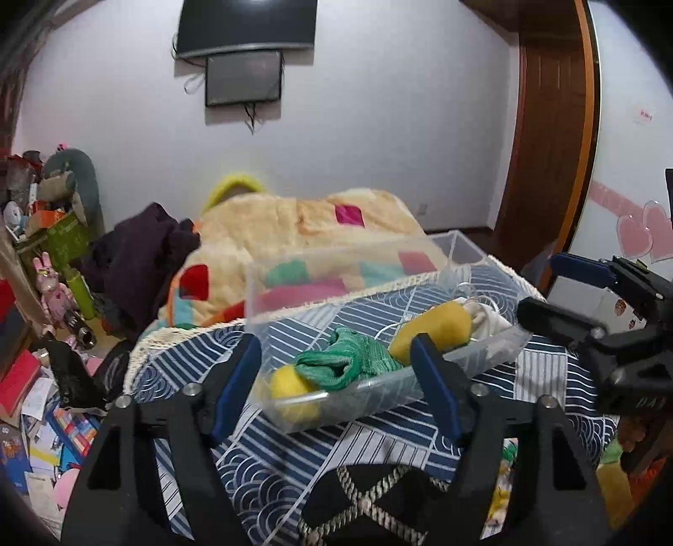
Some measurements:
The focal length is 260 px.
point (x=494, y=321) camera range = 20.4 centimeters
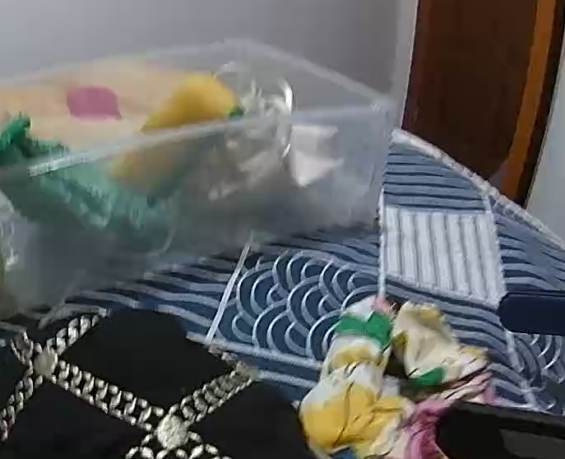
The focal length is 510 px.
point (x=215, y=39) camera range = 178.6 centimeters
